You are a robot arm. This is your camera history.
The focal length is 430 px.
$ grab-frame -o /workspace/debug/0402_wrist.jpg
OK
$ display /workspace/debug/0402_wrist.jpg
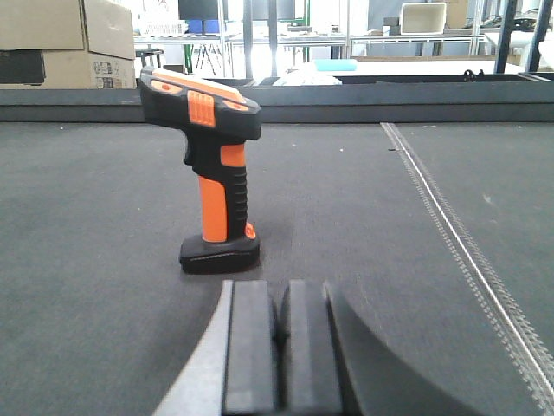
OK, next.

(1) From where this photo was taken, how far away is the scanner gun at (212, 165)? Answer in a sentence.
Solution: It's 383 mm away.
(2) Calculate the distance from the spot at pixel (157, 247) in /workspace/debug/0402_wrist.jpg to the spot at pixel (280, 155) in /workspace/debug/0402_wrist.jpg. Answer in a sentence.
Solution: My estimate is 349 mm.
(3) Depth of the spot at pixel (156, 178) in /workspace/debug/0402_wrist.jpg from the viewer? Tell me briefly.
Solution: Somewhere near 669 mm.
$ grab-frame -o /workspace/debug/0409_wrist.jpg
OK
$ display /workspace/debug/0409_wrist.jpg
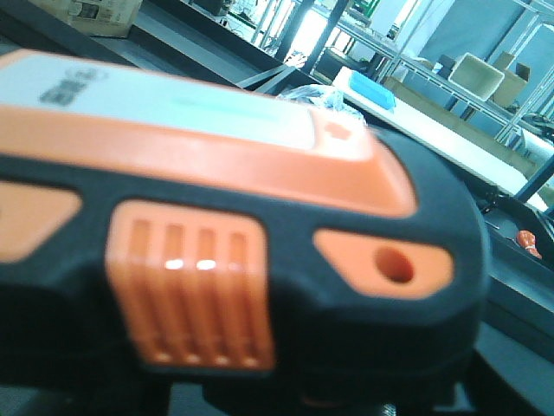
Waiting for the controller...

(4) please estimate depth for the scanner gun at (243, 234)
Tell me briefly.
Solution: Looks like 57 mm.
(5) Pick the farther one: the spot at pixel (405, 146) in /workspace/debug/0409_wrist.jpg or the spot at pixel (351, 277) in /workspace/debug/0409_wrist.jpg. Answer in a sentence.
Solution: I think the spot at pixel (405, 146) in /workspace/debug/0409_wrist.jpg.
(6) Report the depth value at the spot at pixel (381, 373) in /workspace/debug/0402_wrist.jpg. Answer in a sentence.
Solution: I'd estimate 76 mm.
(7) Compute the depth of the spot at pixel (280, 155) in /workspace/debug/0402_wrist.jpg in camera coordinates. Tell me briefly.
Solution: 763 mm from the camera.
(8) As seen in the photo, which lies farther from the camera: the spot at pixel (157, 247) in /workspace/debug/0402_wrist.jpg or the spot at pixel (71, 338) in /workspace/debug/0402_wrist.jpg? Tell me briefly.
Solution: Probably the spot at pixel (157, 247) in /workspace/debug/0402_wrist.jpg.
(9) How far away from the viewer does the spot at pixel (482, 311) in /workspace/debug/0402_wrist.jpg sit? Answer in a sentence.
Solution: It's roughly 353 mm from the lens.
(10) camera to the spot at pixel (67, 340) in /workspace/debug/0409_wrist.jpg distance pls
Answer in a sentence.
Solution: The spot at pixel (67, 340) in /workspace/debug/0409_wrist.jpg sits about 57 mm away.
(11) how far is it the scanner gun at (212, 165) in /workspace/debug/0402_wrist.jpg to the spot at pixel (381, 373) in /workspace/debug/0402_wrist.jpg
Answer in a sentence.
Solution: It comes to 321 mm.
